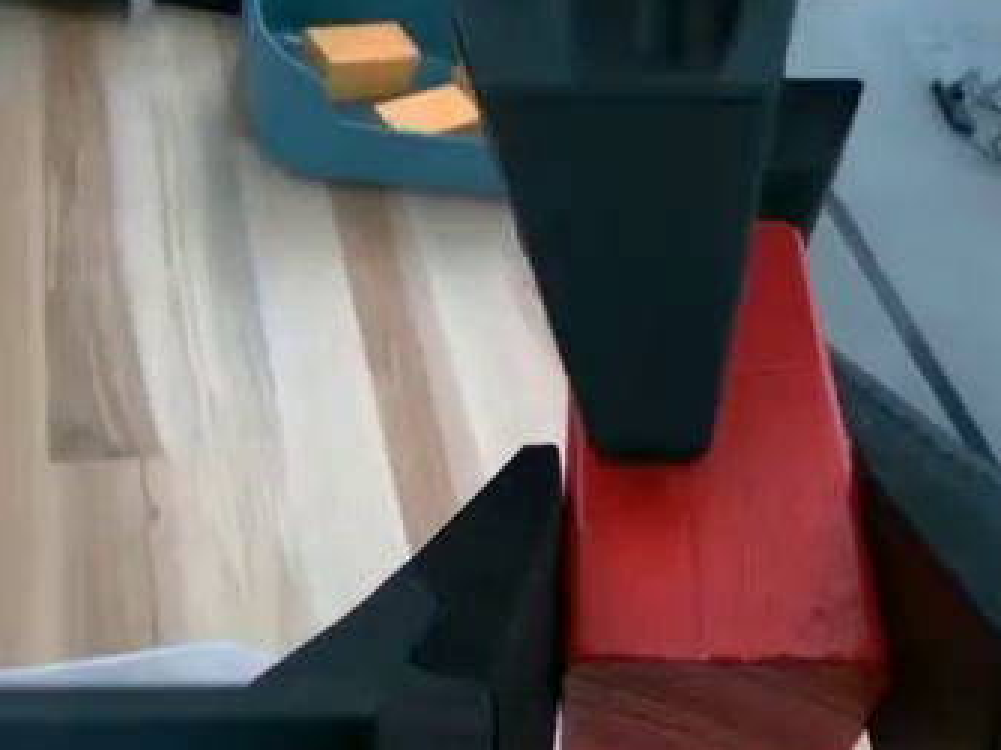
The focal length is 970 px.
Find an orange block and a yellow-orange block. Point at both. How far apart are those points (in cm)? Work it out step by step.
Orange block: at (363, 58), depth ~ 53.5 cm
Yellow-orange block: at (428, 112), depth ~ 53.7 cm
Gap in the image plane ~ 4.7 cm
Depth gap = 53.7 - 53.5 = 0.2 cm
Straight-line distance = sqrt(gap in the image plane**2 + depth gap**2) = sqrt(4.7**2 + 0.2**2) = 4.7 cm
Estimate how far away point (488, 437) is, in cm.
46.3
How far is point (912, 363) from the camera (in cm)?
213.8
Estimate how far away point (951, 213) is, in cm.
261.9
